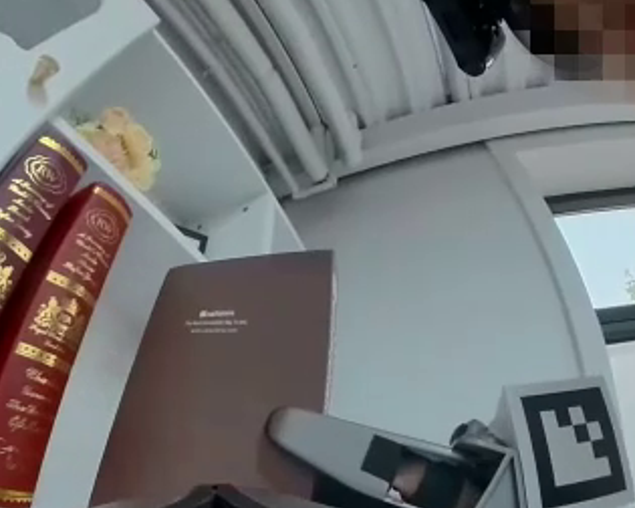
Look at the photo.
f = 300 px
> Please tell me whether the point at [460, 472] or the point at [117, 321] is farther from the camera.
point at [117, 321]
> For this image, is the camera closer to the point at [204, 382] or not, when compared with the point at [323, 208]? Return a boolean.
true
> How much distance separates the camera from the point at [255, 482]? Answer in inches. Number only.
5.5
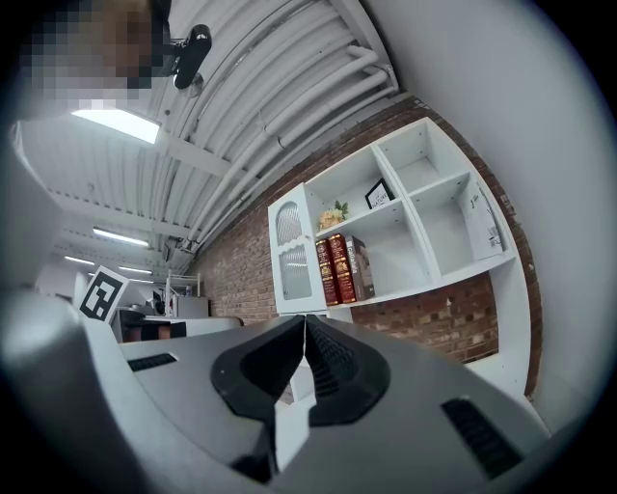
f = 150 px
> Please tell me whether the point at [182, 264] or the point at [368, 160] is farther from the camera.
point at [182, 264]
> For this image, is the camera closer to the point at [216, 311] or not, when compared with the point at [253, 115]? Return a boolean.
false
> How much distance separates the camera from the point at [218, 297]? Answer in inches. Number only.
79.4
